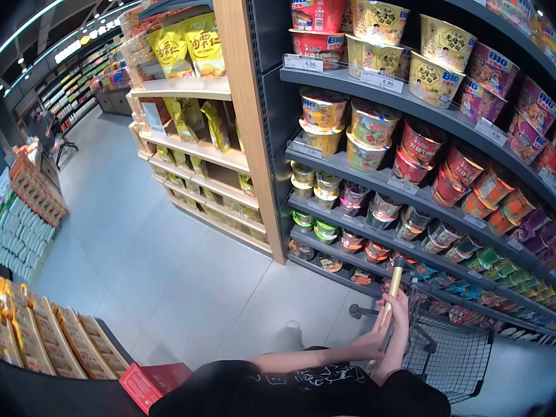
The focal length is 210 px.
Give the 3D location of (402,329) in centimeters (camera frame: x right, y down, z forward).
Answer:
(29.6, 29.0, 38.5)

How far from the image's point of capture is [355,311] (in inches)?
44.27

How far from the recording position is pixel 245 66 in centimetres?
41.8

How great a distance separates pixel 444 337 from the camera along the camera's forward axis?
69.9 centimetres

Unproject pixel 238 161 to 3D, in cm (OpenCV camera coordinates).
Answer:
(-15.8, -18.5, 82.1)

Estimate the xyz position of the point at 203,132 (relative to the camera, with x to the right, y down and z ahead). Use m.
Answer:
(-0.367, -0.374, 0.960)

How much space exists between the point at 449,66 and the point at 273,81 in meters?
0.442

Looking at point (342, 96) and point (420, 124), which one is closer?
point (420, 124)

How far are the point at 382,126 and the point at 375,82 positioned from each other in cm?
12.3

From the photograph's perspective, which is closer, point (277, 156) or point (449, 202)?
point (449, 202)

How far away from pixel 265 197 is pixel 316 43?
60.2cm

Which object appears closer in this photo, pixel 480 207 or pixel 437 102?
pixel 437 102

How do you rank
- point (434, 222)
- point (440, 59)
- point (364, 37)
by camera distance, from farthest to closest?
point (434, 222), point (364, 37), point (440, 59)

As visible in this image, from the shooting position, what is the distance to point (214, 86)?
549mm

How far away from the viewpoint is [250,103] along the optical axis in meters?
0.509

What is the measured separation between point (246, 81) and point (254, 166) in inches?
12.63

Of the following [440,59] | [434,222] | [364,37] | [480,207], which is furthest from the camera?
[434,222]

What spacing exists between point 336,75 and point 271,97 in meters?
0.189

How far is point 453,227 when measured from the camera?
0.573 meters

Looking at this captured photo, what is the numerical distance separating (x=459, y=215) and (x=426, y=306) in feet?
2.903

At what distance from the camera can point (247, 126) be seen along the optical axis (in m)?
0.582

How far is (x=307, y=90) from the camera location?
0.550 metres

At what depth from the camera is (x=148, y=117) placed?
0.928 m
